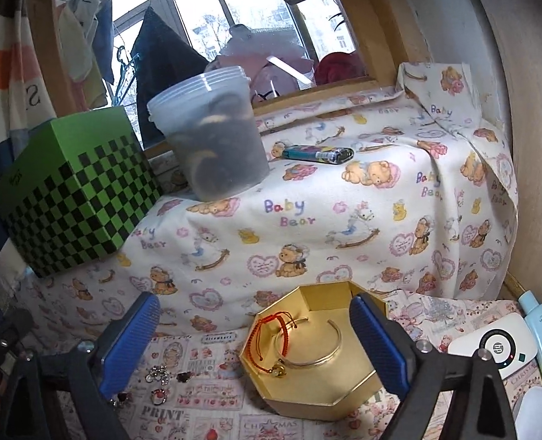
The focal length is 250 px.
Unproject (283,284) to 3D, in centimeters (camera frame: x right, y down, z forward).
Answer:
(1.2, 6.2, 23.1)

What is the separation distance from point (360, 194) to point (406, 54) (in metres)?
0.225

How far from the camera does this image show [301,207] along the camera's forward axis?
0.186m

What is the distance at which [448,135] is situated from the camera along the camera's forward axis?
18.5 cm

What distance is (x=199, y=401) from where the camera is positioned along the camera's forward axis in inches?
6.94

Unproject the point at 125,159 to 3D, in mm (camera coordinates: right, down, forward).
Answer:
(-158, -68, 229)

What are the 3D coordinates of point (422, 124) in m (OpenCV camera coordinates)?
(0.180, -0.112, 0.233)

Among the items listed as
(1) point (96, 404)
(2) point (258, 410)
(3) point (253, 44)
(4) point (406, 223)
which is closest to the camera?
(1) point (96, 404)

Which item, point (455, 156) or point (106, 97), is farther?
point (106, 97)

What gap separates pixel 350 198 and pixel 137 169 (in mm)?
229

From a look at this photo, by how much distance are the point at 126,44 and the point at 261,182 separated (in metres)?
0.846

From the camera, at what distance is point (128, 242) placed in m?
0.206

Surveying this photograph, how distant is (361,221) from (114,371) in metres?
0.188

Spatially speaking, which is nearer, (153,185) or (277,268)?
(277,268)

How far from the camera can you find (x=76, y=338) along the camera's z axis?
11.53 inches

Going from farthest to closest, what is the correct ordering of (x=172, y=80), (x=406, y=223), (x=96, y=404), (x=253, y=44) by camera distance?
(x=172, y=80) → (x=253, y=44) → (x=406, y=223) → (x=96, y=404)

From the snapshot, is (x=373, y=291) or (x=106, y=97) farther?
(x=106, y=97)

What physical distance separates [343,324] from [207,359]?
0.470ft

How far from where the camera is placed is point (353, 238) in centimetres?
20.0

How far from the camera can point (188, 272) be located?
224 millimetres

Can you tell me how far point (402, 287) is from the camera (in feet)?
0.762

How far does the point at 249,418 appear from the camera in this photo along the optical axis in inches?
6.06

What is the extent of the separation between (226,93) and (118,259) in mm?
189
